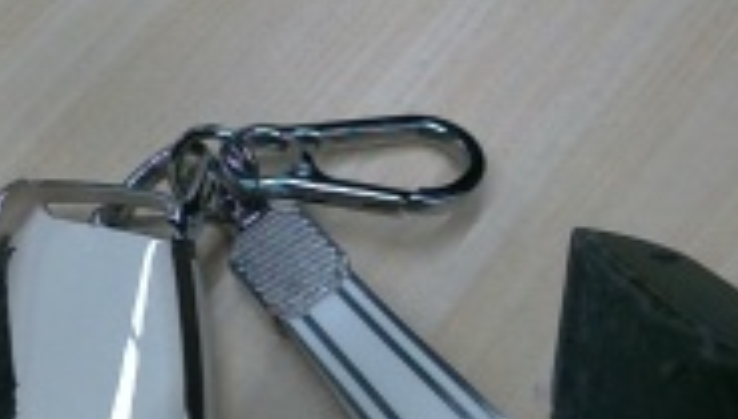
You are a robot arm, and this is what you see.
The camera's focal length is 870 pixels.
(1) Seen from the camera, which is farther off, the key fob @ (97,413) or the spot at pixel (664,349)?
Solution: The key fob @ (97,413).
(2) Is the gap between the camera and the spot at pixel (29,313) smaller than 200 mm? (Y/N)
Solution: Y.
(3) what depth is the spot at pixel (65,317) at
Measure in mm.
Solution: 133 mm.
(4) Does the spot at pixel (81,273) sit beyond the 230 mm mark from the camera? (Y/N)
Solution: N.
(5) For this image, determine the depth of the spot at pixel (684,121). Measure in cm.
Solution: 16.4 cm.
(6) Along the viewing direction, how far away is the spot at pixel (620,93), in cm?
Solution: 16.6 cm.
